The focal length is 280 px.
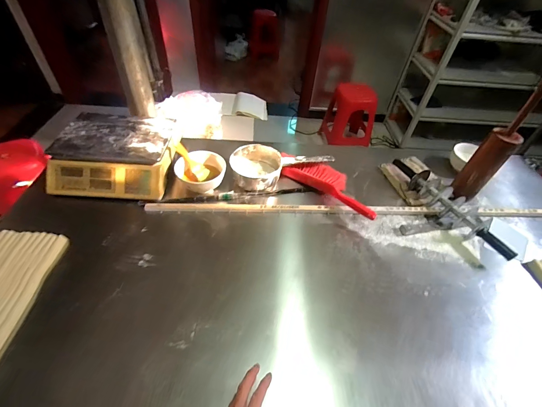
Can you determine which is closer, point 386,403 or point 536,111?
point 386,403

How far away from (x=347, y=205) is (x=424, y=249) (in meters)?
0.251

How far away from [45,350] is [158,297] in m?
0.233

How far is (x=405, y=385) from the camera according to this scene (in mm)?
565

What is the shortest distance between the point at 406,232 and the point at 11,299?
1.021 meters

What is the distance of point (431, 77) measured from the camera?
218.6 centimetres

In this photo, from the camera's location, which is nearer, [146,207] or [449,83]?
[146,207]

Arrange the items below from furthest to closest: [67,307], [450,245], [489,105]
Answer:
[489,105]
[450,245]
[67,307]

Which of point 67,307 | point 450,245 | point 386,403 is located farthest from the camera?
point 450,245

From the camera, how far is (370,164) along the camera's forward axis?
3.512 ft

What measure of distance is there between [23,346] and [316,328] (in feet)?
2.054

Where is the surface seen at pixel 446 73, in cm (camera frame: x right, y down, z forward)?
(132.7, -98.4, 209.8)

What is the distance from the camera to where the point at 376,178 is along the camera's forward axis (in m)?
0.993

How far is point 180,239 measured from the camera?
78.0 cm

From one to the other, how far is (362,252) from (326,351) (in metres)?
0.290

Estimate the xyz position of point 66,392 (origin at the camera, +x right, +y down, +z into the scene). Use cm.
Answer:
(-38.2, 35.3, 51.7)

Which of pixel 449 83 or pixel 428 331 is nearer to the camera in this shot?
pixel 428 331

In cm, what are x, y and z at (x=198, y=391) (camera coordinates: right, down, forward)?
(-14.1, 36.5, 53.7)

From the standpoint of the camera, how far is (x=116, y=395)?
520 millimetres

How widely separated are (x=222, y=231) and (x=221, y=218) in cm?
4.9

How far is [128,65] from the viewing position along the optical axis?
101.9 centimetres

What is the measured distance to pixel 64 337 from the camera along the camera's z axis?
58.9cm

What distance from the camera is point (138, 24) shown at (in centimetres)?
134.8
